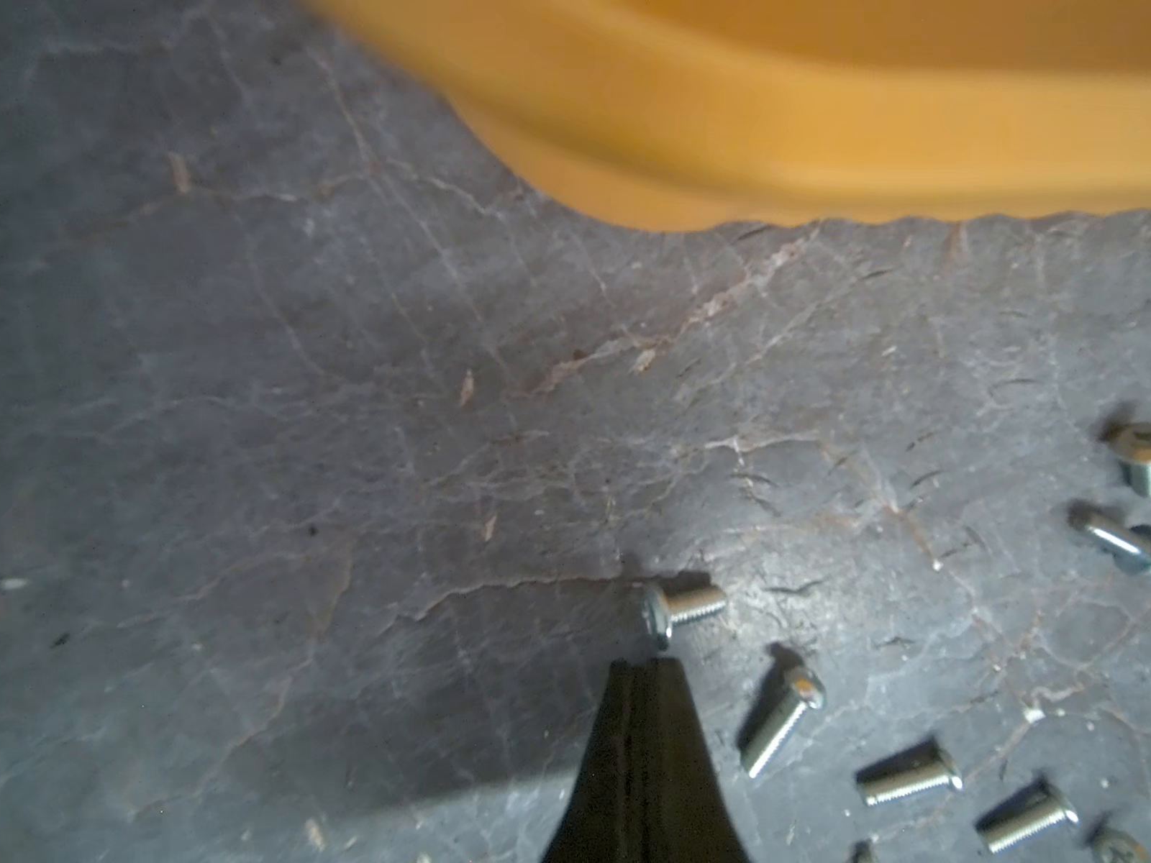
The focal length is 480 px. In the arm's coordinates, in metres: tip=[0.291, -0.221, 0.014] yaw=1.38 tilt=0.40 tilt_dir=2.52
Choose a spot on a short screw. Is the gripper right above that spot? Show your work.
Short screw: at (933, 774)
Where the gripper would land: (637, 679)
Gap right in the image ≈ 0.067 m
Gap up in the image ≈ -0.027 m
Image right, in the arm's axes = (cos(yaw), sin(yaw)) = (cos(1.38), sin(1.38)) = (0.190, 0.982)
Image up, in the arm's axes = (-sin(yaw), cos(yaw)) = (-0.982, 0.190)
Move = gap right × image right + gap up × image up = 0.067 × (0.190, 0.982) + (-0.027) × (-0.982, 0.190) = (0.039, 0.061) m
Goal = tip + move = (0.291, -0.221) + (0.039, 0.061) = (0.330, -0.160) m
Length of the move = √(0.039² + 0.061²) = 0.072 m
Lined up (within 0.02 m)? 0.072 ≥ 0.02, so no
